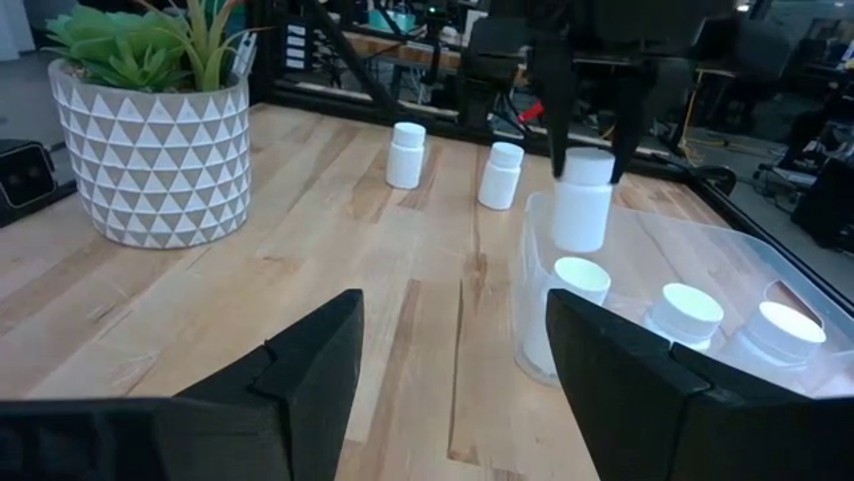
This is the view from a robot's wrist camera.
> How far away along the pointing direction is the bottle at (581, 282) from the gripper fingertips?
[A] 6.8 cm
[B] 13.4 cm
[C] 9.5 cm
B
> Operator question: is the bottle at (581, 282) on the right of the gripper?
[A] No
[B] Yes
B
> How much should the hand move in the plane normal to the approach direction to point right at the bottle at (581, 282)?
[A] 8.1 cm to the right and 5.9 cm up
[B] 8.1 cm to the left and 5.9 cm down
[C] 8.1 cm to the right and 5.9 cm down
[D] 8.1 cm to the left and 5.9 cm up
C
